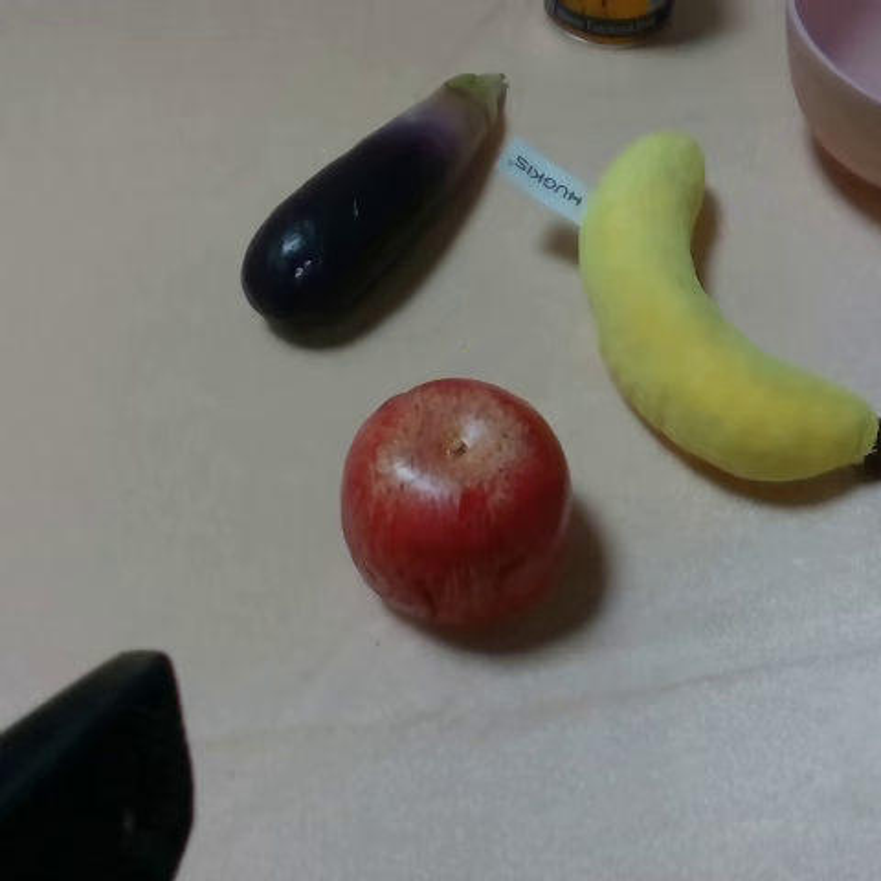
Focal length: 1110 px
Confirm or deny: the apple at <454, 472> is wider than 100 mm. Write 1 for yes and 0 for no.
0
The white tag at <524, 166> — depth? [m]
~0.440 m
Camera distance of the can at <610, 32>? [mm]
~517 mm
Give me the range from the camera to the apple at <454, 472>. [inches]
~13.0 in
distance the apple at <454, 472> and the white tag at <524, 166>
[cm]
~16.2 cm
